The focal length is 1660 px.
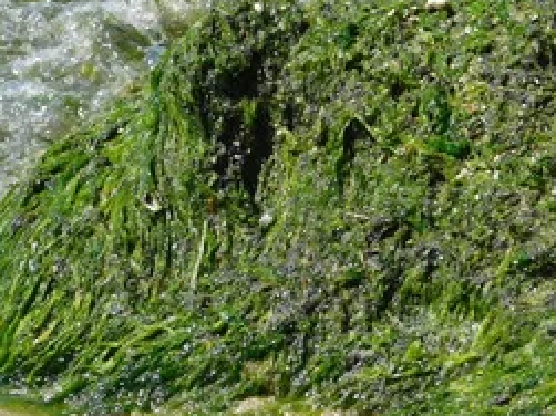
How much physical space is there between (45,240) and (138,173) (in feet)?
1.32

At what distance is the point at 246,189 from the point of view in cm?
524

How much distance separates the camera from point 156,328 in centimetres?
502

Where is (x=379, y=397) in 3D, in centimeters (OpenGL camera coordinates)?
(28, -52, -459)

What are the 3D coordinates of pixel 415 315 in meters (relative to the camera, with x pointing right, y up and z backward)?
(0.39, -0.30, -4.71)

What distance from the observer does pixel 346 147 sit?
5.08 meters

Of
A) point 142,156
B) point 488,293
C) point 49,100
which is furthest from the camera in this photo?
point 49,100

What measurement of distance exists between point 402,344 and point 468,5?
1198mm

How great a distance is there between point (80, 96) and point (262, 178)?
2734 mm

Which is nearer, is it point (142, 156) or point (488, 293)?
point (488, 293)

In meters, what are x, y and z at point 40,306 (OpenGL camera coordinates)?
(-0.76, -0.32, -5.32)

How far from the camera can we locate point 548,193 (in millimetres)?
4669

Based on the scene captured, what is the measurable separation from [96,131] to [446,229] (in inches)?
60.0

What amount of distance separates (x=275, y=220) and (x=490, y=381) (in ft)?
3.46

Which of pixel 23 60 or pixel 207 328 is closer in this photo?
pixel 207 328

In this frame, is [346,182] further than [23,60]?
No

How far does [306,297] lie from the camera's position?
15.9 ft

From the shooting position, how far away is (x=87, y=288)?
208 inches

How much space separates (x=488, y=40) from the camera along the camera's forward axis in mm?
5065

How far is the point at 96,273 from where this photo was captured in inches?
208

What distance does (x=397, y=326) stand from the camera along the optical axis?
471 cm

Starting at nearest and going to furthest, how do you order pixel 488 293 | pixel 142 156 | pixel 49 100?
pixel 488 293
pixel 142 156
pixel 49 100

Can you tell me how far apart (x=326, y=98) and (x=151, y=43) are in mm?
3271
